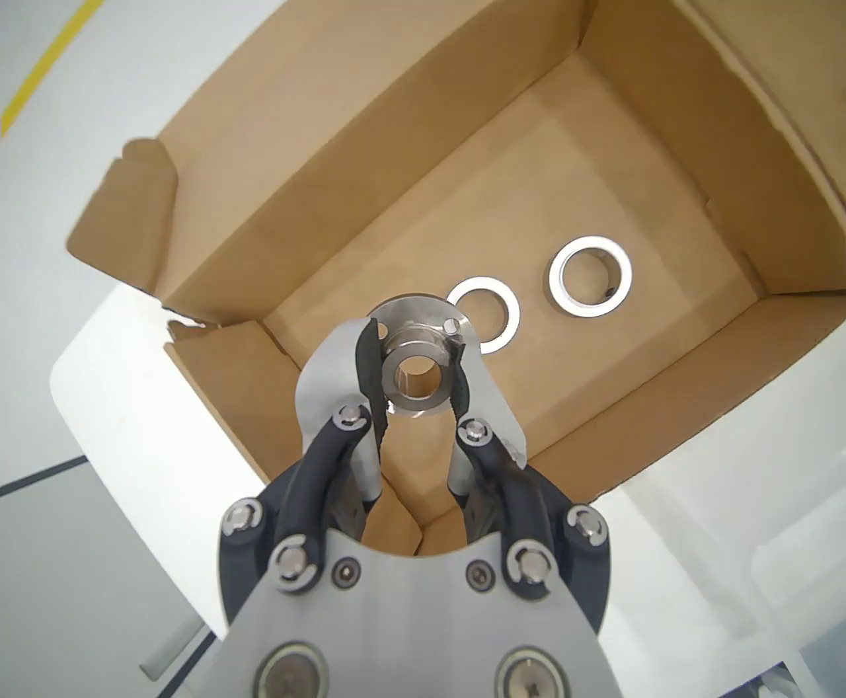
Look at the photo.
(1) Judging by the image, how wide do you think the metal flanged bushing at (606, 250) is? (Unit: m)
Solution: 0.050 metres.
(2) Depth to the metal flanged bushing at (606, 250), please. (Unit: m)
Solution: 0.190 metres.
